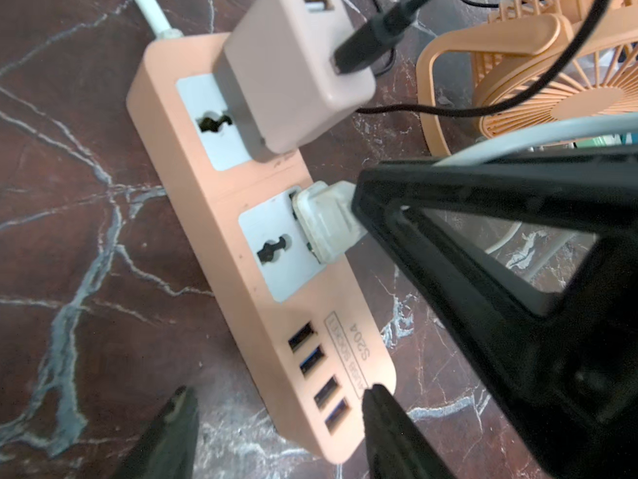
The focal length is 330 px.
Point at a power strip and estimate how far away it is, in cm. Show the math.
Position in the image: (295, 308)
Edges: (171, 39), (358, 444)
Size in the image = √((358 − 171)² + (444 − 39)²) = 446 px
Physical size ≈ 15.7 cm
Depth = focal length × physical size / size in the image = 330 × 15.7 / 446 = 11.6 cm
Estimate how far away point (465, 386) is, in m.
0.220
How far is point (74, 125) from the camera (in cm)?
12.3
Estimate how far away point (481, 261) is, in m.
0.095
